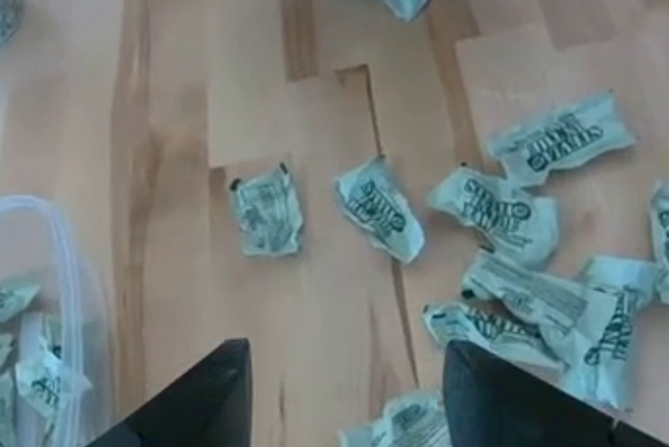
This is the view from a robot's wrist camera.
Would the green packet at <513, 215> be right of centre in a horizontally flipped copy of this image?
no
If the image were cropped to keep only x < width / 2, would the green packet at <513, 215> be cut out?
yes
